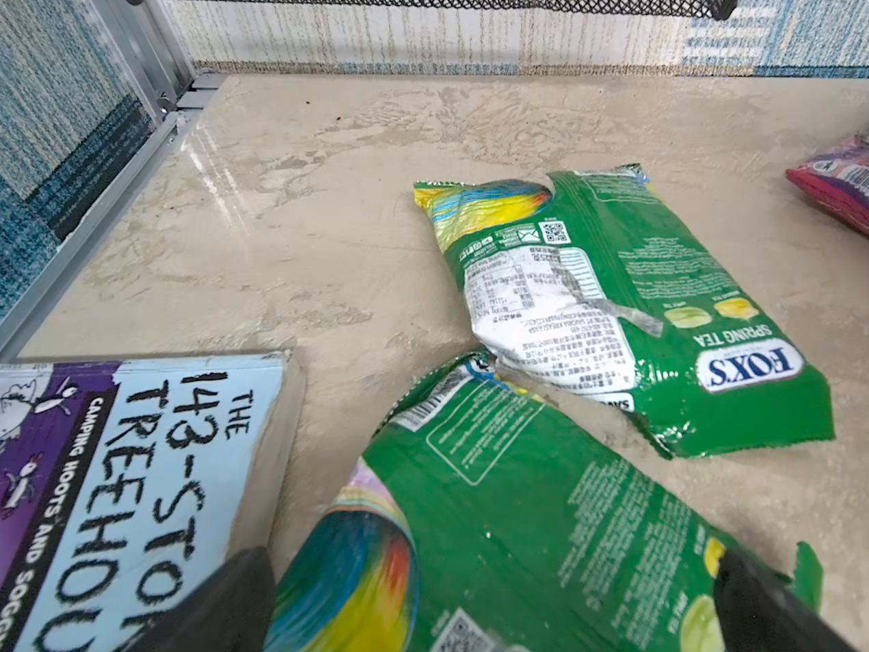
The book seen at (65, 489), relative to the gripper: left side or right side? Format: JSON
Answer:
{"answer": "left"}
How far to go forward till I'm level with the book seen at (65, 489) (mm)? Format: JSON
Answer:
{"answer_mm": 49}
